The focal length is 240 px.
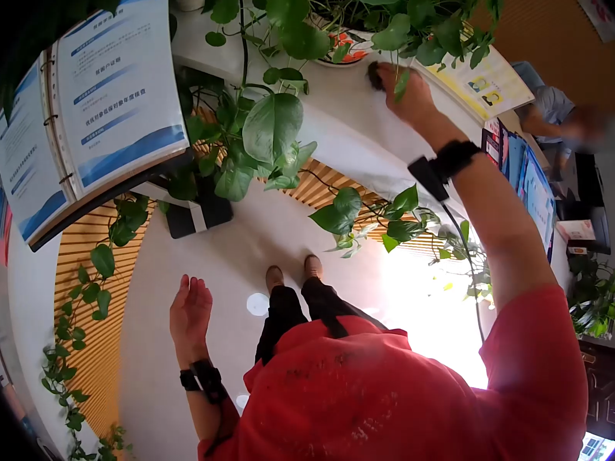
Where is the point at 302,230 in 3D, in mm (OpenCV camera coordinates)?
(-27, 1, 1207)

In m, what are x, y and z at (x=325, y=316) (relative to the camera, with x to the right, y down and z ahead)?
(0.031, 0.155, 0.408)

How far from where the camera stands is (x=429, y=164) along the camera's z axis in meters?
0.276

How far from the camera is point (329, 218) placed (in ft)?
2.110

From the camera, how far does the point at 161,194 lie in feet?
3.386

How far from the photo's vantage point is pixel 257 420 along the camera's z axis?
6.71 inches

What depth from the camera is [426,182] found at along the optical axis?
284mm

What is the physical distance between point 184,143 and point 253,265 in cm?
92.4

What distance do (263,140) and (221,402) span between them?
0.368m

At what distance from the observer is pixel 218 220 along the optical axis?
110.4 cm

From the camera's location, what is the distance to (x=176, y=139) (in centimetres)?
28.9

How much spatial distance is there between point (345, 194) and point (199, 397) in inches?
21.44

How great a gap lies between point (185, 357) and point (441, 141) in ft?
1.589

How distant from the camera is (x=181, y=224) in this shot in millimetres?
1056

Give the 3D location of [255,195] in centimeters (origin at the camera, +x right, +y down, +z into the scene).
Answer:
(-25.8, -17.0, 114.8)

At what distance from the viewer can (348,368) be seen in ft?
0.633
